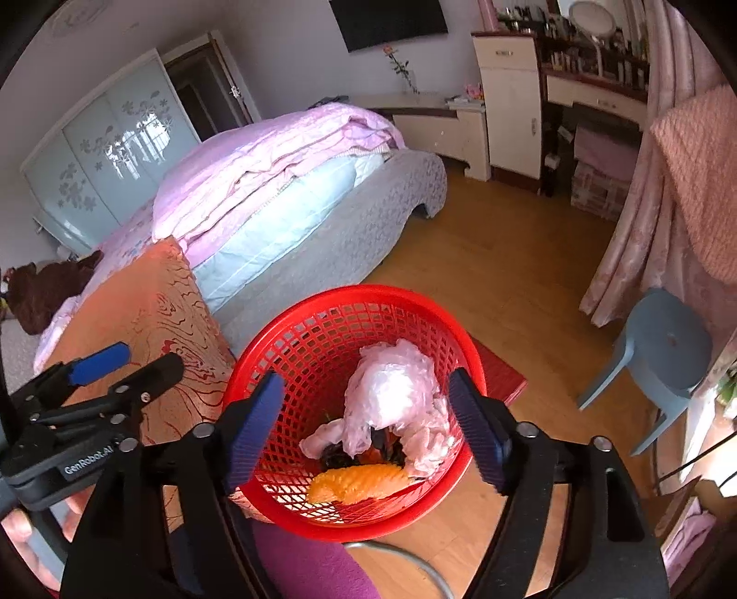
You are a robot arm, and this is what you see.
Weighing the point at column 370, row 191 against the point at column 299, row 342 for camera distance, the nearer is the point at column 299, row 342.
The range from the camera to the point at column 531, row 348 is 27.4 inches.
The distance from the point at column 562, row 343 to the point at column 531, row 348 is 4.1 inches.
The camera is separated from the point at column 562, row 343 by 26.4 inches.
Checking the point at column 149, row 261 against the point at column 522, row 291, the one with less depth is the point at column 149, row 261.
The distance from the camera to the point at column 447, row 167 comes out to 57.0 inches.
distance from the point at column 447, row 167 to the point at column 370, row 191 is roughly 31.6 inches
